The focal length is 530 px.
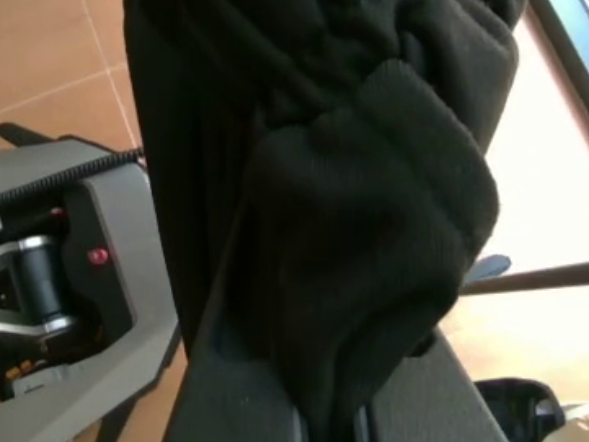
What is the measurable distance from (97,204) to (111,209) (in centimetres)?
2.5

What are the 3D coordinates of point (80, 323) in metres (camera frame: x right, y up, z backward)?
(-0.357, -0.172, -0.859)

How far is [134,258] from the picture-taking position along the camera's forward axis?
849 mm

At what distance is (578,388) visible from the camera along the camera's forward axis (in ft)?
3.59

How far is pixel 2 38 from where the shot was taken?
3.647ft

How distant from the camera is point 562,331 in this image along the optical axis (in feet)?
3.64

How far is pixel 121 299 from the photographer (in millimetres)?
839

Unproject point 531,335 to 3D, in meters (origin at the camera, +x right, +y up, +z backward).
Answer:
(0.483, -0.234, -1.110)

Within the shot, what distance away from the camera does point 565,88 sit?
3.831 ft

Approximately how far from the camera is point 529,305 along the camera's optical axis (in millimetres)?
1121

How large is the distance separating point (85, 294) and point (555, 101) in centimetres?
103.0

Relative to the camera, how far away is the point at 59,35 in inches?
43.99

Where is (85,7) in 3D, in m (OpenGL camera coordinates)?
(-0.463, 0.474, -1.129)

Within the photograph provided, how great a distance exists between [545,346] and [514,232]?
240mm

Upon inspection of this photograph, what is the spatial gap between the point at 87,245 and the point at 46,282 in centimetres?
9.4

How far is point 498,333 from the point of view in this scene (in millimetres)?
1110

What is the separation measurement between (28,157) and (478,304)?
0.91 m

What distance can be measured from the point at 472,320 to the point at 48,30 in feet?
3.62
